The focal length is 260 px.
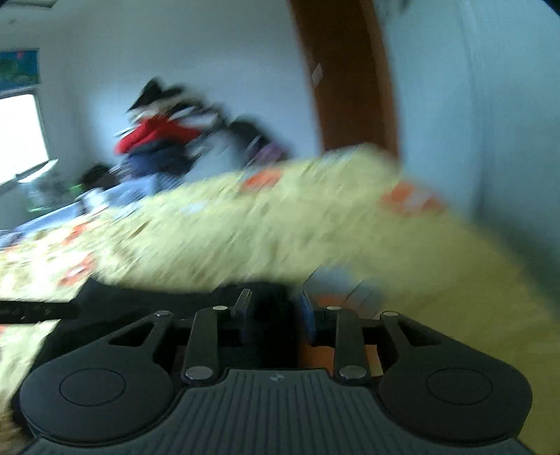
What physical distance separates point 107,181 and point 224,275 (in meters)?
2.880

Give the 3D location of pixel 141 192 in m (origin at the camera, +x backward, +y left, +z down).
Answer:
(-1.004, 0.591, -0.183)

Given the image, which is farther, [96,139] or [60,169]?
[96,139]

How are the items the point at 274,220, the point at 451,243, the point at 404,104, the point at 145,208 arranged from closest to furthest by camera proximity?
the point at 451,243, the point at 274,220, the point at 145,208, the point at 404,104

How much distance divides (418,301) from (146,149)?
6.370 feet

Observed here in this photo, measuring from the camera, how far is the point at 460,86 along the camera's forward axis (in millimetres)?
538

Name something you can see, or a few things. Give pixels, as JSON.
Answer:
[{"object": "pants", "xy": [147, 298]}]

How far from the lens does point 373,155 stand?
0.560 m

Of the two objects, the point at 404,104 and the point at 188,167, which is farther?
the point at 188,167

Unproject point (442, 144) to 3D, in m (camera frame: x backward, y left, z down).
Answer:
(-0.790, -0.608, -0.338)

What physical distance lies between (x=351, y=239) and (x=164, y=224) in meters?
0.374

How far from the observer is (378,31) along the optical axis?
97.0cm

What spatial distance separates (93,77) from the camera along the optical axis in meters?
1.977

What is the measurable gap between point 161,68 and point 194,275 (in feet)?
8.599

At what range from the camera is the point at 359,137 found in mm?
2215

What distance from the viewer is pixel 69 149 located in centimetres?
212.9

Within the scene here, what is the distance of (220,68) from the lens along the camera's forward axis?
2.018 m

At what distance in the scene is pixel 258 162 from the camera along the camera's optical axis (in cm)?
208.6
